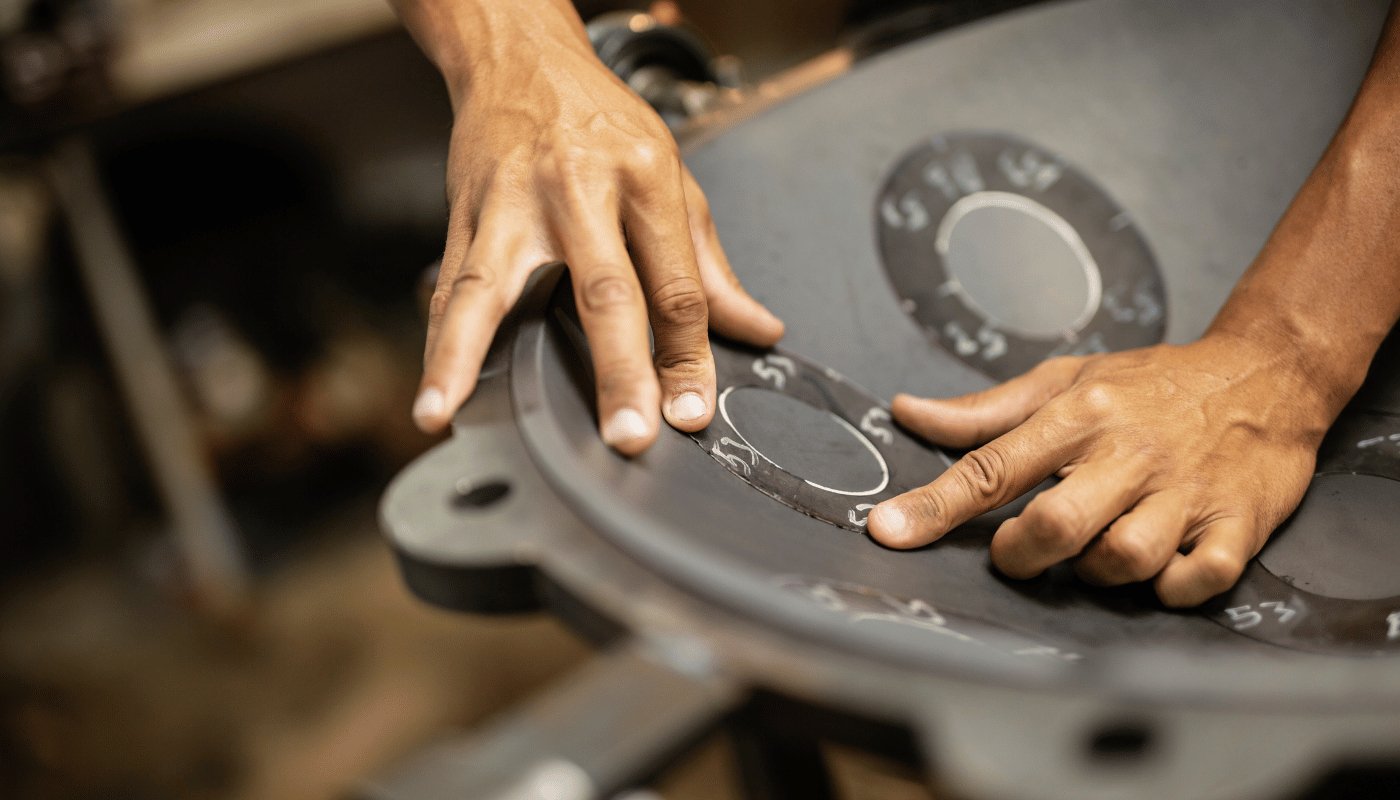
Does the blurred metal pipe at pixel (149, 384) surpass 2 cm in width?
yep
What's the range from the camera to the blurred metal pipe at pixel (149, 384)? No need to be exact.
112 cm
